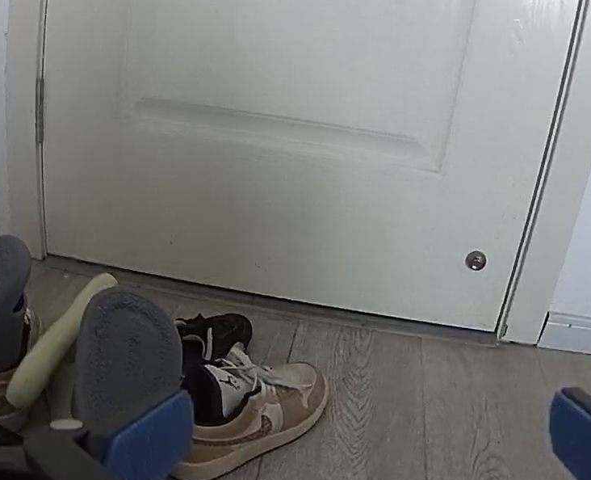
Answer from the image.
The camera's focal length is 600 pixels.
3D dist the black shoe at (214,330) to the tan sneaker at (257,423) (meters): 0.132
nearer item, the tan sneaker at (257,423) vs the spot at pixel (497,364): tan sneaker at (257,423)
depth of the black shoe at (214,330) (meters): 0.701
the spot at pixel (296,294) depth estimate (meters): 0.929
the spot at pixel (429,153) → the spot at pixel (277,147) length (meters): 0.213
